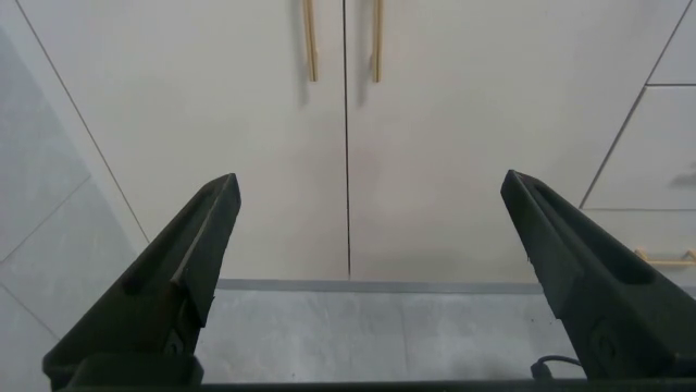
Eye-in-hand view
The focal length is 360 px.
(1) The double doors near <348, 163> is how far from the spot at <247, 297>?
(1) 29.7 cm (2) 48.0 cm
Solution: (2) 48.0 cm
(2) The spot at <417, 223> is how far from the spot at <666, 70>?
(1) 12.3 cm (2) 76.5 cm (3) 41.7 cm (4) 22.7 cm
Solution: (3) 41.7 cm
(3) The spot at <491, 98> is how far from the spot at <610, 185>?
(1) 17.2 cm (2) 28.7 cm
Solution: (2) 28.7 cm
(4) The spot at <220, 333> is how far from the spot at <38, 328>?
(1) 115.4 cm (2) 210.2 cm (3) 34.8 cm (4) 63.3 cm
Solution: (3) 34.8 cm
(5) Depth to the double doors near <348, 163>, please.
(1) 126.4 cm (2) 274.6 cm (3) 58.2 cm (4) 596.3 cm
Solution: (3) 58.2 cm
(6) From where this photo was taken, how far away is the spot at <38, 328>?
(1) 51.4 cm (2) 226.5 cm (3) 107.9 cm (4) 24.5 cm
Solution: (1) 51.4 cm
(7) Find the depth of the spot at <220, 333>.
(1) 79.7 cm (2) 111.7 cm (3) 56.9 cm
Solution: (1) 79.7 cm
